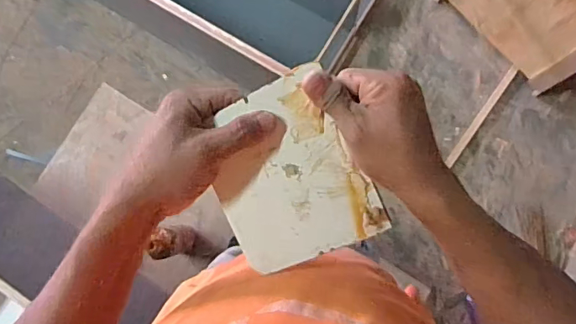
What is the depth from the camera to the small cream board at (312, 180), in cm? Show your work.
Edges: (253, 91), (327, 252)
True size across the line of sight ≈ 14.2 cm
Size in the image = √((327 − 253)² + (252 − 91)²) = 177 px
Focal length ≈ 490 px
Depth = focal length × true size ÷ size in the image = 490 × 14.2 ÷ 177 = 39.3 cm
